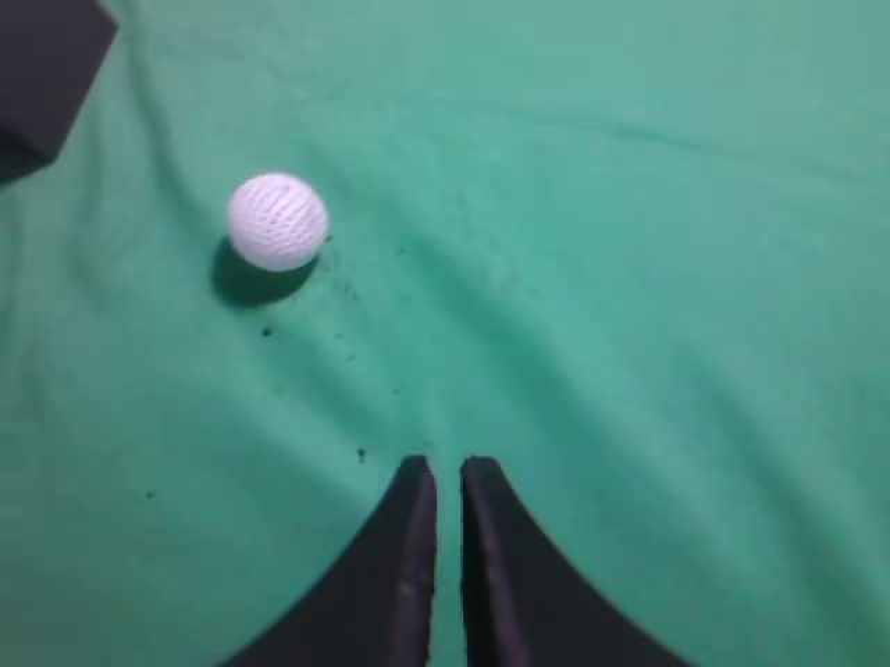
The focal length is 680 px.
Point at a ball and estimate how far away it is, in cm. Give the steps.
Location: (276, 214)
Endpoints: (230, 223), (328, 223)
Apparent size = 328 - 230 = 98 px
True size ≈ 3.9 cm
Distance from the camera = focal length · true size / apparent size = 680 · 3.9 / 98 = 27.1 cm
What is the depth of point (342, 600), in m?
0.072
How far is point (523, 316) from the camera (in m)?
0.284
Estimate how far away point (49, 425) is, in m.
0.286
